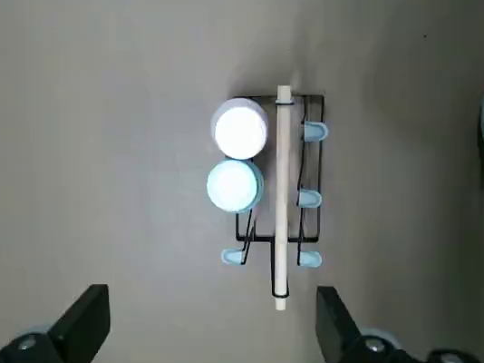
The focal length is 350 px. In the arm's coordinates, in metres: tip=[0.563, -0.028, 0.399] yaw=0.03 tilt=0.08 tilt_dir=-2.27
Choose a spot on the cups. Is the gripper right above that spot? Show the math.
Cups: pixel (234, 187)
Spot straight below the gripper: (241, 181)
Offset right in the image ≈ -0.008 m
Offset up in the image ≈ -0.007 m
Image right, in the arm's axes = (cos(yaw), sin(yaw)) = (cos(0.03), sin(0.03)) = (1.000, 0.030)
Image up, in the arm's axes = (-sin(yaw), cos(yaw)) = (-0.030, 1.000)
Move = offset right × image right + offset up × image up = -0.008 × (1.000, 0.030) + (-0.007) × (-0.030, 1.000) = (-0.008, -0.007) m
Goal = tip + move = (0.563, -0.028) + (-0.008, -0.007) = (0.555, -0.035) m
Length of the move = √((-0.008)² + (-0.007)²) = 0.011 m
Lined up (within 0.02 m)? 0.011 < 0.02, so yes
